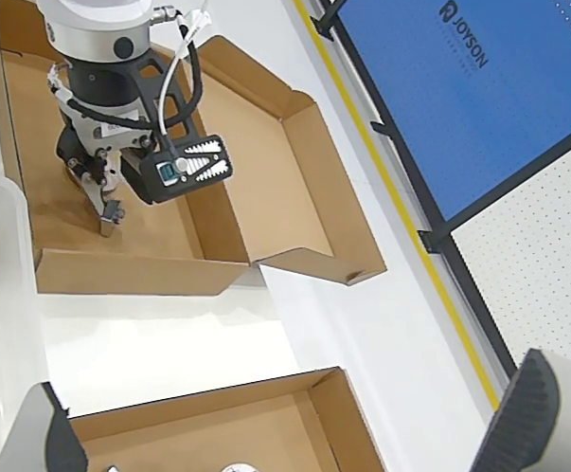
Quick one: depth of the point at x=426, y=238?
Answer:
The point at x=426, y=238 sits about 223.9 cm away.
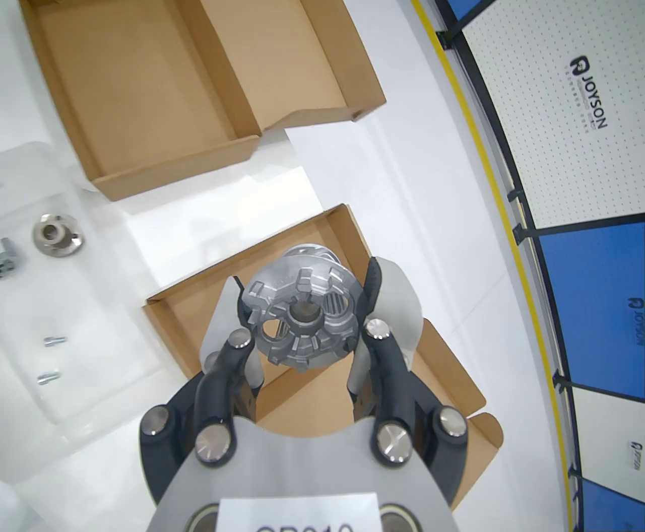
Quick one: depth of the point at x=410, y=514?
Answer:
The point at x=410, y=514 sits about 4.6 cm away.
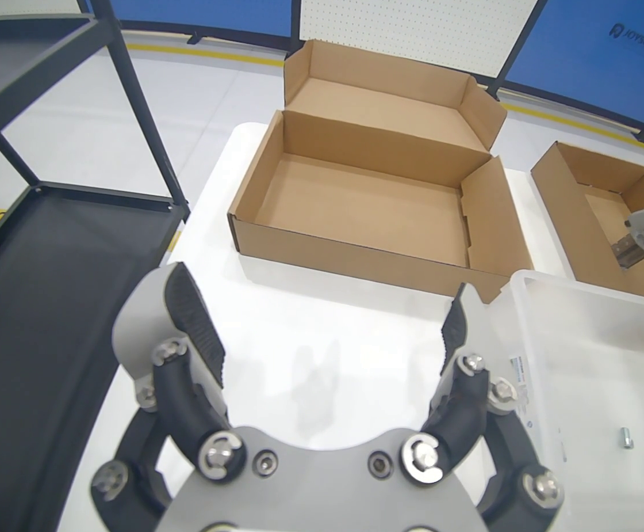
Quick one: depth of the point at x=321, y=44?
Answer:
The point at x=321, y=44 sits about 47.0 cm away.
